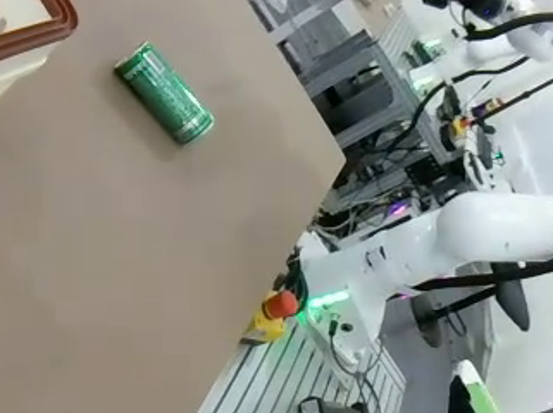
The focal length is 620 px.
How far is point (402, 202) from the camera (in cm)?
312.1
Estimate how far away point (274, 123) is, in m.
1.028
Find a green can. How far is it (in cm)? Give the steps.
Location: (162, 90)
Opposite edges: (149, 110), (181, 81)
Span in pixels = √((181 − 149)² + (110 − 81)²) = 43 px
Physical span ≈ 5.3 cm
Depth = focal length × physical span ÷ span in pixels = 620 × 5.3 ÷ 43 = 76.4 cm
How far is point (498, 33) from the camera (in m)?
1.029
